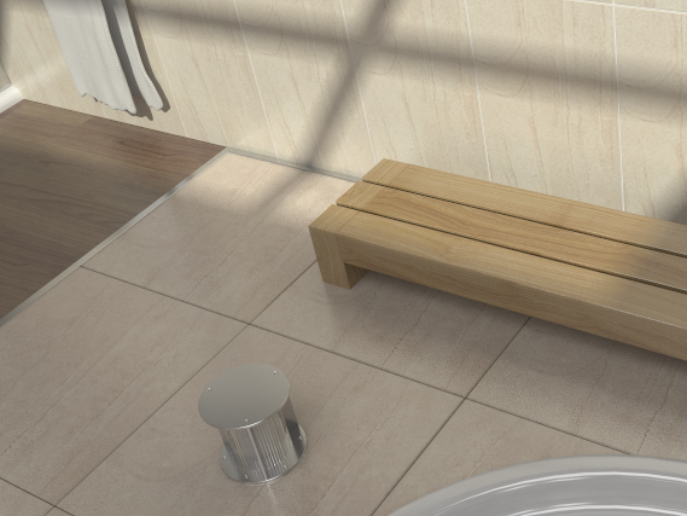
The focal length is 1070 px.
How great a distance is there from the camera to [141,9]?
2591mm

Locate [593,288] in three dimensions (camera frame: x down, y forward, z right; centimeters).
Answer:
(5, 177, 42)

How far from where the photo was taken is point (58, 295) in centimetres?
233

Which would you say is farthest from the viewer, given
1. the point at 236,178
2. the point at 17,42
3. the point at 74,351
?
the point at 17,42

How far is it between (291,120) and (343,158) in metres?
0.15

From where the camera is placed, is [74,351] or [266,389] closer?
[266,389]

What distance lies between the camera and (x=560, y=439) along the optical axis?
1.70 m

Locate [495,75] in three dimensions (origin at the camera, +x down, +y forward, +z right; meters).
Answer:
(-0.35, 2.05, 0.29)

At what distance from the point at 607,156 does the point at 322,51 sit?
669 mm

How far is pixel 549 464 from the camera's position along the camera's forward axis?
1640 mm

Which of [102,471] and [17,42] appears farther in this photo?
[17,42]

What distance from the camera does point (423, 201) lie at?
82.2 inches

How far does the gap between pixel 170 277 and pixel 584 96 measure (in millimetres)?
942

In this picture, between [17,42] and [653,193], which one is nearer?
[653,193]

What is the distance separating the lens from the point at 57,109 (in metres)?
3.06

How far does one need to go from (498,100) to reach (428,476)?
774 millimetres

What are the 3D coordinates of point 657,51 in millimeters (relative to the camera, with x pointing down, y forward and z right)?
(-353, 1794, 535)

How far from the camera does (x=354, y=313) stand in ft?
6.81

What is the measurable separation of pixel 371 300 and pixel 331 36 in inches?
22.5

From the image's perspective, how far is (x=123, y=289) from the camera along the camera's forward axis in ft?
7.53

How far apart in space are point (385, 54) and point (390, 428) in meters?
0.80

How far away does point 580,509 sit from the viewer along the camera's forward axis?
5.39 feet

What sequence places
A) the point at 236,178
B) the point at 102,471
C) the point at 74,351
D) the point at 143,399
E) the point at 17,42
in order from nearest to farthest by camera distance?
1. the point at 102,471
2. the point at 143,399
3. the point at 74,351
4. the point at 236,178
5. the point at 17,42
